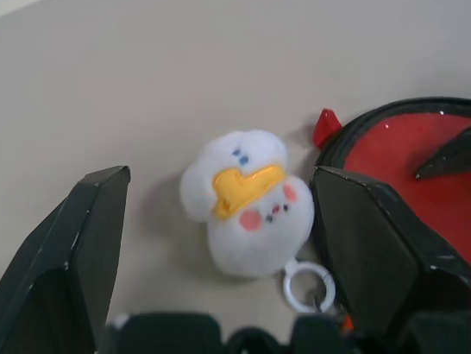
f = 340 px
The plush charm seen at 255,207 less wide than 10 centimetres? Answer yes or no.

yes

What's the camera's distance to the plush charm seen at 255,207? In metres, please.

approximately 0.15 metres

